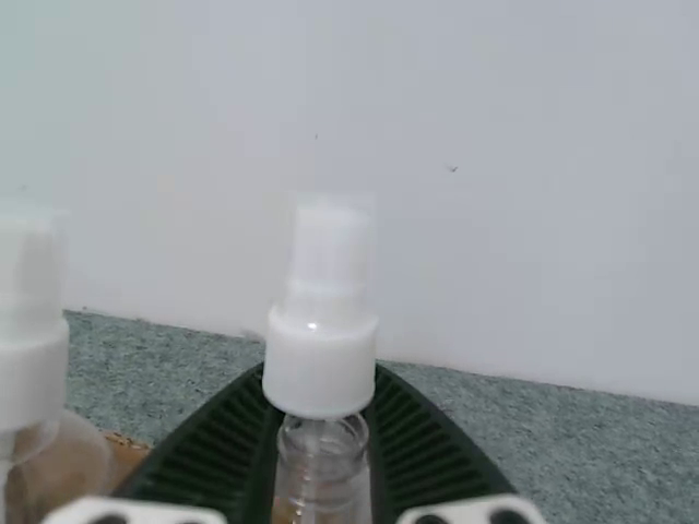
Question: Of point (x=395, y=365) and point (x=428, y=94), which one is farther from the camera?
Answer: Point (x=395, y=365) is more distant.

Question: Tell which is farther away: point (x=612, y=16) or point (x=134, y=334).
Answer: It's point (x=134, y=334).

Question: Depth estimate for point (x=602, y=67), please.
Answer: I'd estimate 0.252 metres.

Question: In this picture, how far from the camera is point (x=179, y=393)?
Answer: Estimated at 0.265 metres.

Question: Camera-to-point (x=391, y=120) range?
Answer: Around 0.265 metres.

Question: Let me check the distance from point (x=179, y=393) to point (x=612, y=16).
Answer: ~0.292 metres

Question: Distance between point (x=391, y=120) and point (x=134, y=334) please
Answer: About 0.198 metres, straight-line.

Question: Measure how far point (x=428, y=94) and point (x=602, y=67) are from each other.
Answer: That's roughly 0.088 metres.

